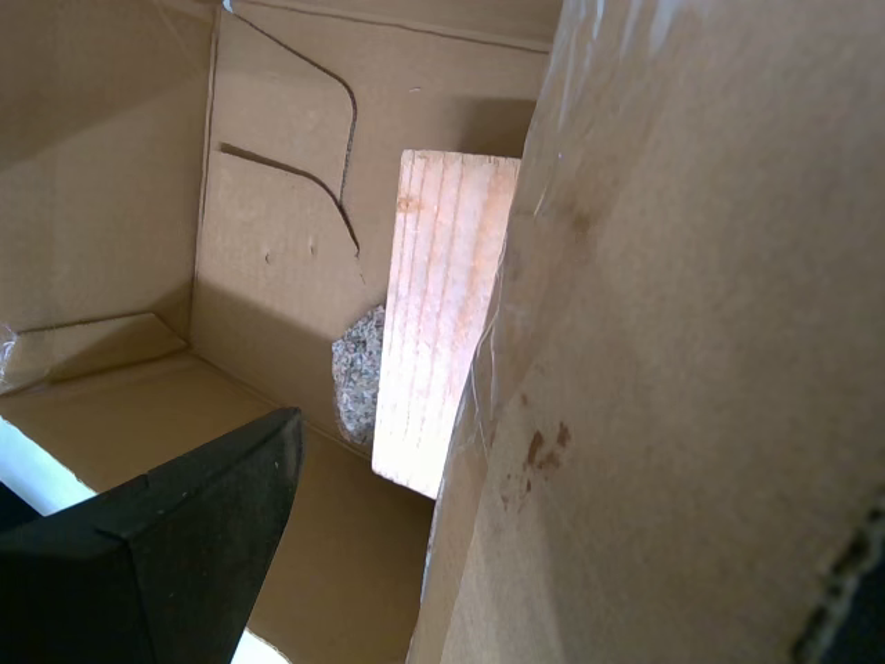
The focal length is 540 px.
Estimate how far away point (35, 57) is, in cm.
20.8
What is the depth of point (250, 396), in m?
0.300
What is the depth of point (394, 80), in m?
0.222
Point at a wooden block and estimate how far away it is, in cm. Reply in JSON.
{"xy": [457, 197], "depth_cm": 17.5}
